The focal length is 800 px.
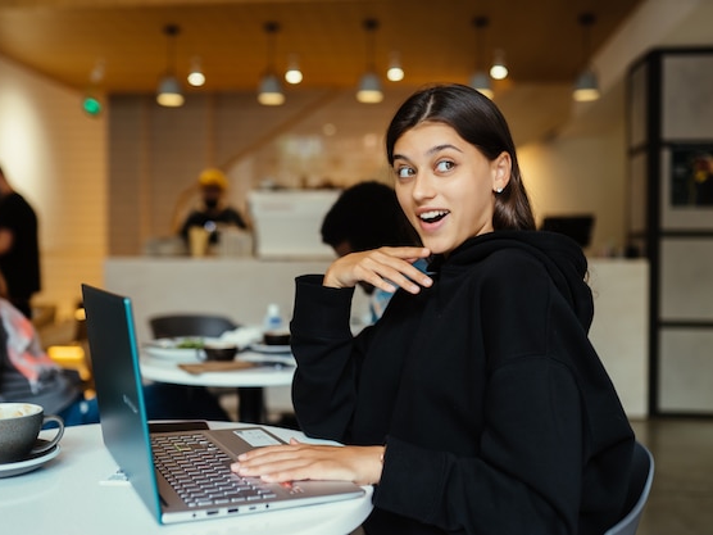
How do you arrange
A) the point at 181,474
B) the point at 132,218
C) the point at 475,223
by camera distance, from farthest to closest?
1. the point at 132,218
2. the point at 475,223
3. the point at 181,474

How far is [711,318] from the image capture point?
553 centimetres

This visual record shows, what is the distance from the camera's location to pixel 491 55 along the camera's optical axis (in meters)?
7.36

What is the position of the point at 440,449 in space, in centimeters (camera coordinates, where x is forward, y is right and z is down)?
(117, 12, 27)

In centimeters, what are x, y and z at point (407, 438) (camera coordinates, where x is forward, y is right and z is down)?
(120, 8, 26)

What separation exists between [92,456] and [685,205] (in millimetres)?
5111

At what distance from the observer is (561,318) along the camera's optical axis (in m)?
1.04

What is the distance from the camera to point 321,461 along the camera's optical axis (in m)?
1.08

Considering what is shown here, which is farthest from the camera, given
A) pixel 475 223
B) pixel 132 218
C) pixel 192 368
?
pixel 132 218

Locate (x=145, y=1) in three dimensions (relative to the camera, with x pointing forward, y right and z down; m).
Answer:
(5.63, -1.49, -1.88)

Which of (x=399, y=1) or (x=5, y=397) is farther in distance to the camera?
(x=399, y=1)

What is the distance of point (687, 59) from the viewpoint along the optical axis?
18.0 ft

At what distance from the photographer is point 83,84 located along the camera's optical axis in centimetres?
875

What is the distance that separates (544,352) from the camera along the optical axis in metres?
1.01

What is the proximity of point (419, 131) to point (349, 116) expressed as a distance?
8696mm

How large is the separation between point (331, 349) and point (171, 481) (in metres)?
0.41

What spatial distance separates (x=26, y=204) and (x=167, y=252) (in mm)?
1065

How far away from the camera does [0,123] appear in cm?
895

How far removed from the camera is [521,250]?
3.72ft

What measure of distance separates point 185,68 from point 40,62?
1383 mm

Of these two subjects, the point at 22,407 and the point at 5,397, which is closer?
the point at 22,407

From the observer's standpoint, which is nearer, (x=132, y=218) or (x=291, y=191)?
(x=291, y=191)

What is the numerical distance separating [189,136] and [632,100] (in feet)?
18.5
